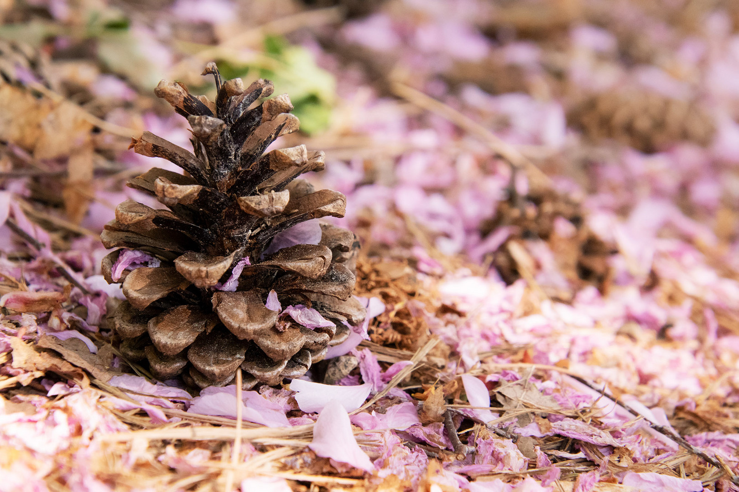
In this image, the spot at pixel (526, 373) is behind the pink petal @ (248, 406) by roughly 27 millimeters.
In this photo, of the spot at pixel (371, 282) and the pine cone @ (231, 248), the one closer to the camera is the pine cone @ (231, 248).
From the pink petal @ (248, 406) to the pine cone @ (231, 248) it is 31 millimeters.
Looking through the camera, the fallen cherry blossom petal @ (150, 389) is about 122 millimeters away.
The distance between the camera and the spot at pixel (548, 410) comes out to 138 millimeters.
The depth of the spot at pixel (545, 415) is 141 millimeters.
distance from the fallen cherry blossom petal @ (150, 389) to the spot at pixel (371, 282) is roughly 59 millimeters
